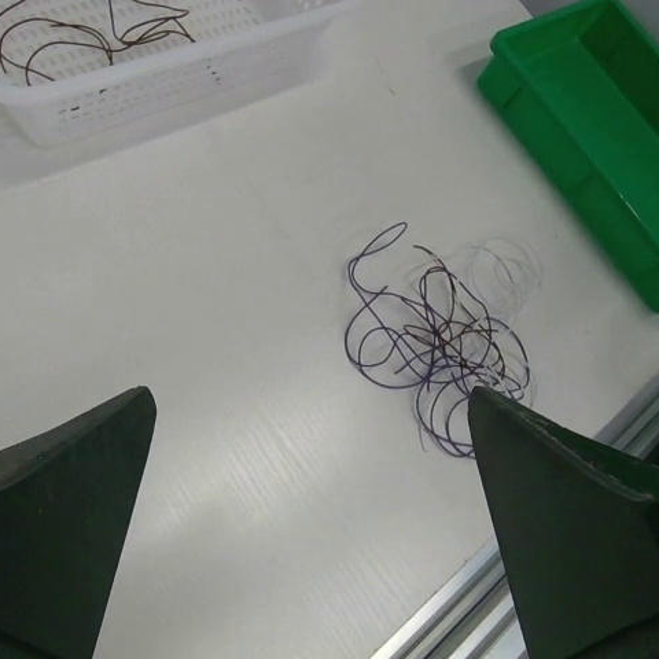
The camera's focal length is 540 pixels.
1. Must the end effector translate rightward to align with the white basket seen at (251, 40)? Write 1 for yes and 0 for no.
0
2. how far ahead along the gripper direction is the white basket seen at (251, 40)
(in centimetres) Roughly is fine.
37
